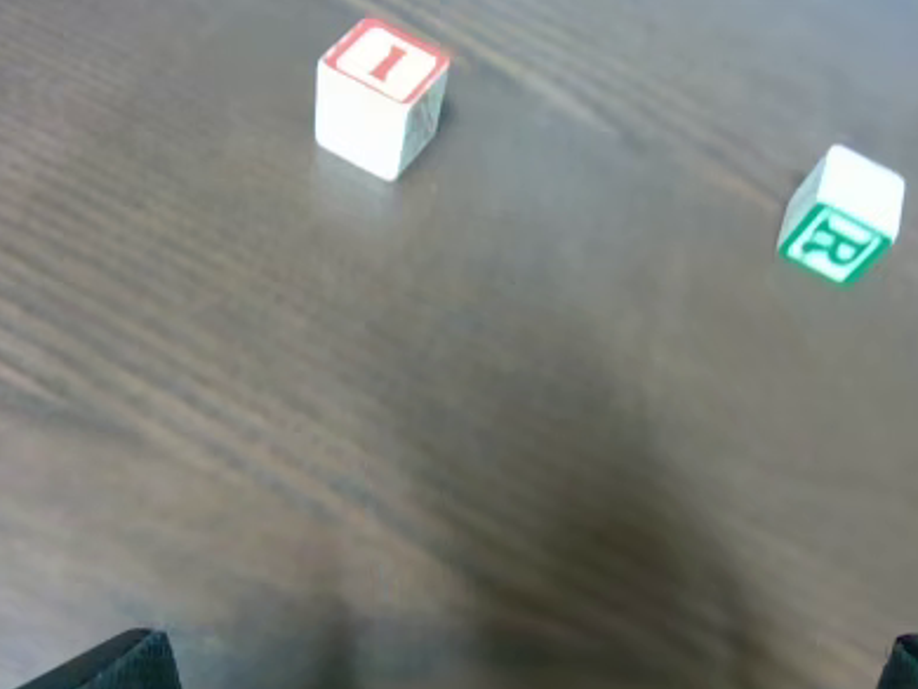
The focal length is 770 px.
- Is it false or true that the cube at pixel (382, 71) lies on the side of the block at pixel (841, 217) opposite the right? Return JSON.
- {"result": "true"}
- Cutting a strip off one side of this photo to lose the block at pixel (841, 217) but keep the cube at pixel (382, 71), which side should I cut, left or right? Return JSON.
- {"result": "right"}
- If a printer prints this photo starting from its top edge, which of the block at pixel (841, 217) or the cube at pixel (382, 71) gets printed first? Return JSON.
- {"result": "the cube"}
